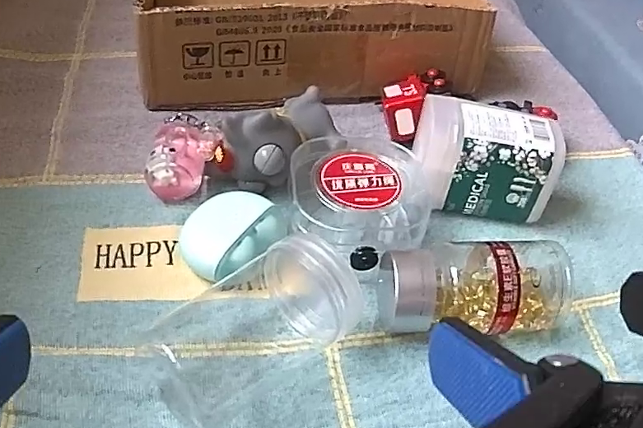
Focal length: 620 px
<question>What horizontal direction, left or right, takes the pink keychain near column 185, row 141 to the red label near column 354, row 179 in this picture?</question>
<answer>Right</answer>
<question>Is the red label near column 354, row 179 less wide than 10 centimetres? True or false?</question>
<answer>True</answer>
<question>Is the pink keychain near column 185, row 141 less wide than 2 centimetres? True or false?</question>
<answer>False</answer>
